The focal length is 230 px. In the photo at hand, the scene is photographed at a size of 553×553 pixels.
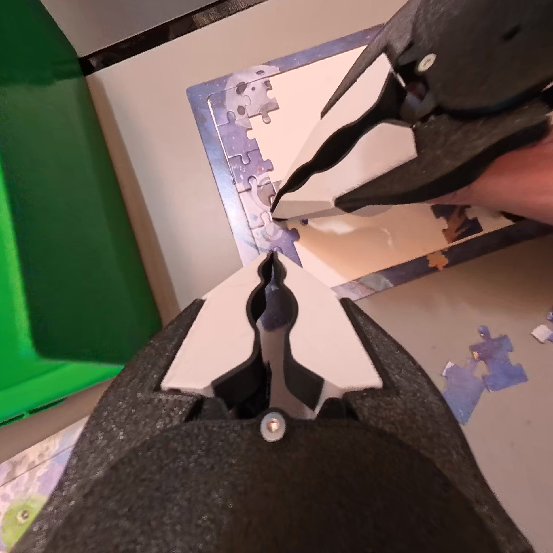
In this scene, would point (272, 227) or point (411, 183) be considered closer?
point (411, 183)

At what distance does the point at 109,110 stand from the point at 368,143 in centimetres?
22.6

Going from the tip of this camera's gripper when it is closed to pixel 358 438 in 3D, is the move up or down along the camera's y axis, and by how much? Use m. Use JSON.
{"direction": "down", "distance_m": 0.049}

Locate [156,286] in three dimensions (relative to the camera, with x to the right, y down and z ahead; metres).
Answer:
(-0.092, 0.008, 0.178)

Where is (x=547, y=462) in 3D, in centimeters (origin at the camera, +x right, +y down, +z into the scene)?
(17.5, 12.0, 15.0)

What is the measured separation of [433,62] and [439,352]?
6.44 inches

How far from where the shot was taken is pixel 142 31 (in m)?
0.213

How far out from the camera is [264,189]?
186 millimetres

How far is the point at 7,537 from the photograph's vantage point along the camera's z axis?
153 millimetres

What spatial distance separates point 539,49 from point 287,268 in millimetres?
104

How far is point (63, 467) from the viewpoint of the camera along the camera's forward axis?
0.519ft

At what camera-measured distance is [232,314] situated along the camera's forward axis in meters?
0.087

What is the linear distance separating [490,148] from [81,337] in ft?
0.536

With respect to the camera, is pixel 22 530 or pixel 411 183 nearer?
pixel 411 183

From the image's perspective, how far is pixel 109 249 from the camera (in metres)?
0.142

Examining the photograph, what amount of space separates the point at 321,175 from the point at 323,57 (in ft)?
0.503

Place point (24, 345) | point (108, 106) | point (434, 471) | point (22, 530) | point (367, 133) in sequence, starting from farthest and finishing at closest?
point (108, 106), point (22, 530), point (367, 133), point (24, 345), point (434, 471)

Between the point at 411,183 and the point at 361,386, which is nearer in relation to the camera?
the point at 361,386

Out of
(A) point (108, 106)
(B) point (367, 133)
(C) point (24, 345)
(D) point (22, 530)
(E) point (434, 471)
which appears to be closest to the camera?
(E) point (434, 471)

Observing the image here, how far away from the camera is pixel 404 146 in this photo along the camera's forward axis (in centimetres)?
9.4

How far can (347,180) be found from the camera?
0.376 ft

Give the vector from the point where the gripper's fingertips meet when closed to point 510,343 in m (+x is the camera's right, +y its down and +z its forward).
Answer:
(0.163, 0.061, 0.009)

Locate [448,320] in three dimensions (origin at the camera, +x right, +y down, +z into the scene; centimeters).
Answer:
(12.3, 3.2, 16.6)

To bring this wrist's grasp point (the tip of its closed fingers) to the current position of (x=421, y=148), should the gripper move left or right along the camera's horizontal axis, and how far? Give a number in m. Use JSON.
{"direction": "right", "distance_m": 0.056}

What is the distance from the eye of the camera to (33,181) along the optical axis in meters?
0.100

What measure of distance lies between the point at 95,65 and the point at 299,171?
9.03 inches

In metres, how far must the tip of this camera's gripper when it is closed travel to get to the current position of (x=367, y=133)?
0.081
